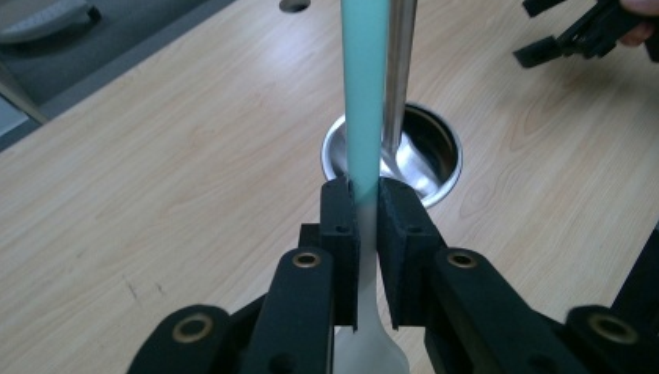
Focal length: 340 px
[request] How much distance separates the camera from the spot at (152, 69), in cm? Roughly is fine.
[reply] 47 centimeters
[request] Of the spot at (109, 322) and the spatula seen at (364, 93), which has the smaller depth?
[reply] the spatula seen at (364, 93)
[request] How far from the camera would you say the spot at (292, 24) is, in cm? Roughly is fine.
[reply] 49 centimeters
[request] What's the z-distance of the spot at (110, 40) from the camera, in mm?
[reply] 1656 millimeters
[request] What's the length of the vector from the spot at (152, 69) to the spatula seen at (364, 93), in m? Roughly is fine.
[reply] 0.49 meters
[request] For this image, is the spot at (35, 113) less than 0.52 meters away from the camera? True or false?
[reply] false
